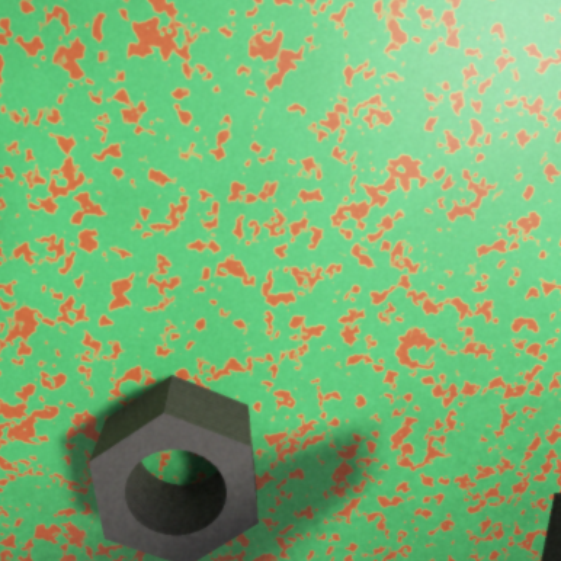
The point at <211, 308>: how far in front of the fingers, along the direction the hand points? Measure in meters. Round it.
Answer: 0.05 m
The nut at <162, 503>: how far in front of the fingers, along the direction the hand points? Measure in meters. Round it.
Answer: 0.04 m
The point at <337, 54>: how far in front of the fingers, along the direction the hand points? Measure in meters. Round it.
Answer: 0.05 m
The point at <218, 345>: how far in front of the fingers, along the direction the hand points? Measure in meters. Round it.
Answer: 0.05 m
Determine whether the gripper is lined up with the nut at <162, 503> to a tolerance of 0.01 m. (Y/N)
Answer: N
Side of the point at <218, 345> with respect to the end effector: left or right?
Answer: Left
